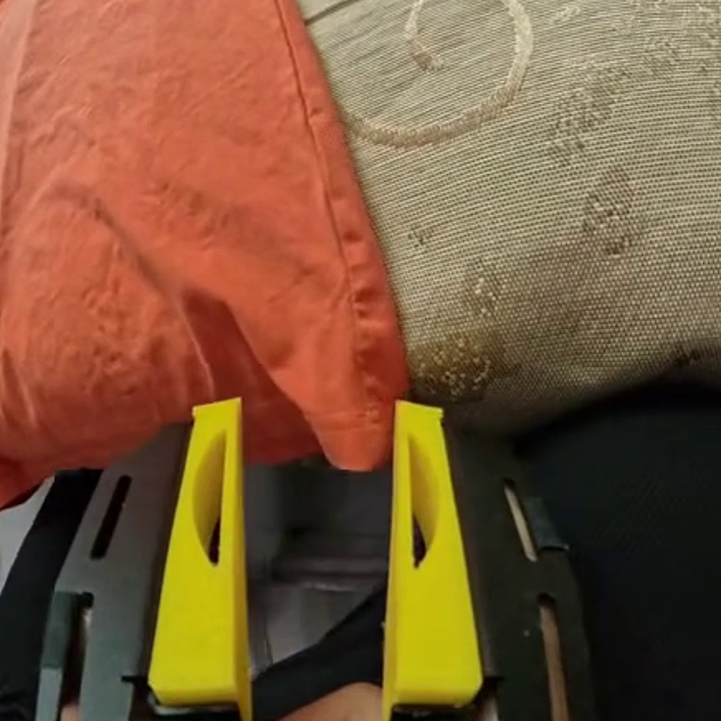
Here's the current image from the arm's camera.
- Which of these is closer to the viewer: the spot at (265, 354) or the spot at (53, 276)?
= spot at (265, 354)
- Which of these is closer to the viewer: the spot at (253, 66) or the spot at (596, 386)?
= spot at (596, 386)
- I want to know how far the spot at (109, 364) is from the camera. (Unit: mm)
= 286
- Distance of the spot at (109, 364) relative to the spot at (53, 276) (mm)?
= 103
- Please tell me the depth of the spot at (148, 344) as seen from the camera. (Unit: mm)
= 269
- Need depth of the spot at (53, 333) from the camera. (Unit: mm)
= 309
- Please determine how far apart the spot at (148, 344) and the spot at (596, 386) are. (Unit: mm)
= 251
